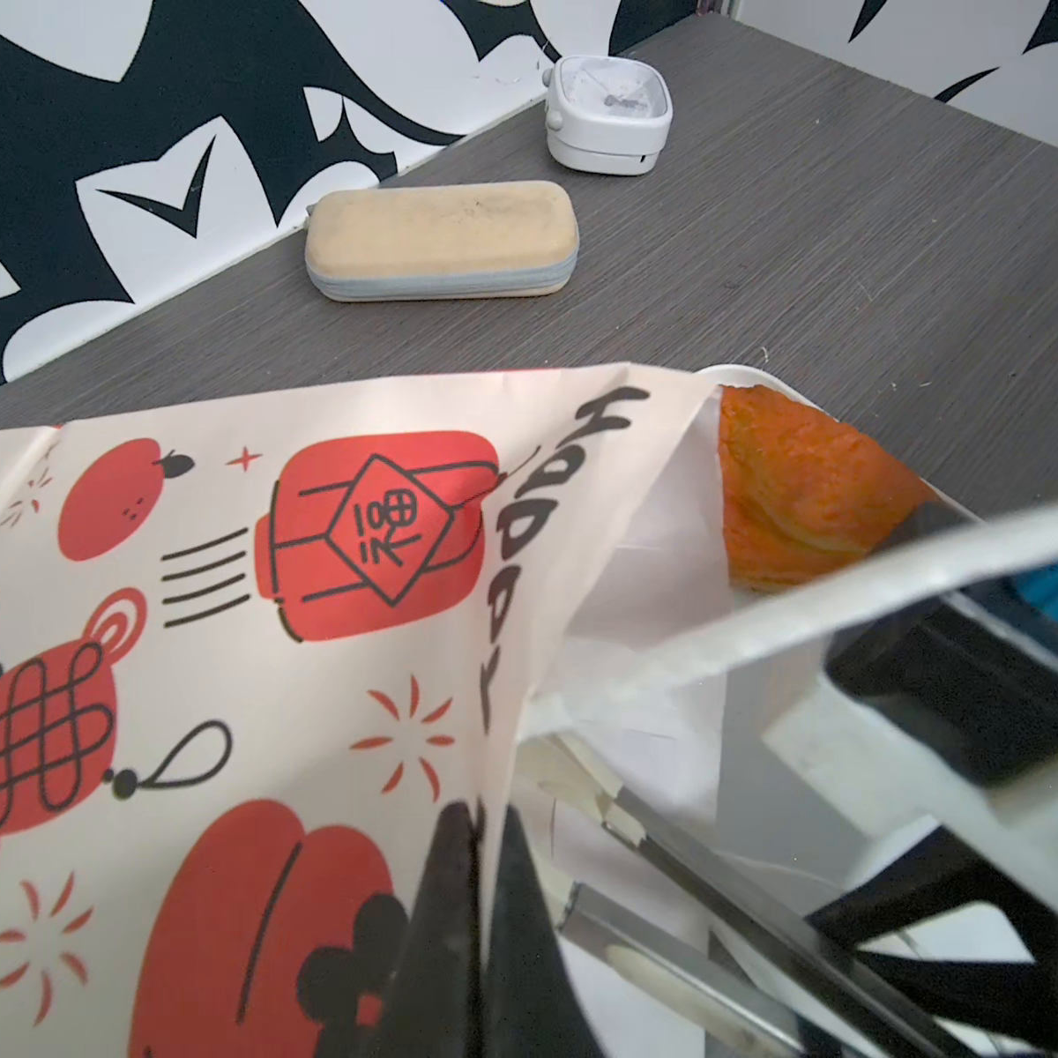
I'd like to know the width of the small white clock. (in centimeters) Around 9.3cm
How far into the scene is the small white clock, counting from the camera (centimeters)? Around 44.7cm
